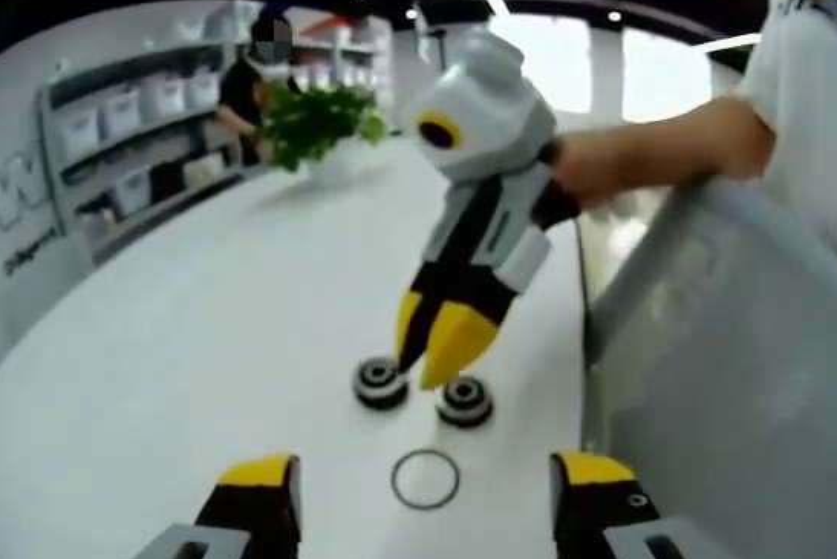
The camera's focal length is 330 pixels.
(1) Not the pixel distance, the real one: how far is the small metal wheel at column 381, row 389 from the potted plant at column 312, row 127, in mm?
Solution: about 706 mm
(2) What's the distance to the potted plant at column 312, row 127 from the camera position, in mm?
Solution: about 679 mm
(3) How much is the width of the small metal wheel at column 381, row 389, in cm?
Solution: about 4.2 cm
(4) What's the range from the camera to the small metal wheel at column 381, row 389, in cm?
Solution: about 23.3 cm
